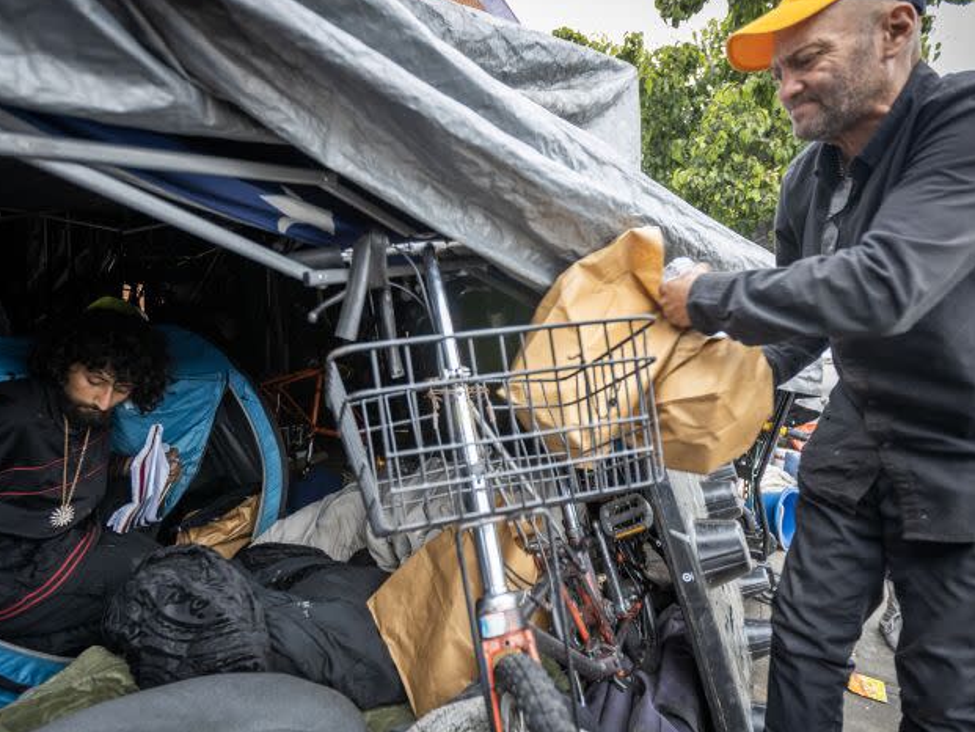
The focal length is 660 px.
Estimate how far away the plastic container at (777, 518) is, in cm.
394.1
